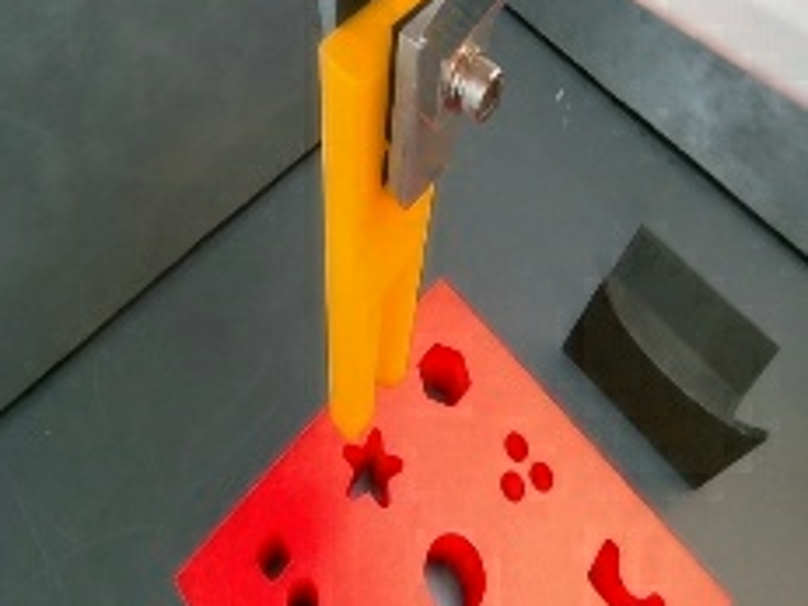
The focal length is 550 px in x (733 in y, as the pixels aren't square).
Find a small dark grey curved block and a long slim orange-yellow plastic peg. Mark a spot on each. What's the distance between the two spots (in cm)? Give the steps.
Small dark grey curved block: pixel (673, 345), depth ≈ 44.2 cm
Long slim orange-yellow plastic peg: pixel (369, 239), depth ≈ 15.6 cm
Offset across the image ≈ 26.4 cm
Depth offset = 44.2 − 15.6 = 28.6 cm
Distance = √(offset across the image² + depth offset²) = √(26.4² + 28.6²) = 38.9 cm
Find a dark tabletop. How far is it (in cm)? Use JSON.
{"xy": [89, 190], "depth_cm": 39.8}
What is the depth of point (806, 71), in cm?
6.0
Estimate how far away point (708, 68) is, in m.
0.526
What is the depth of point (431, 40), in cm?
11.3
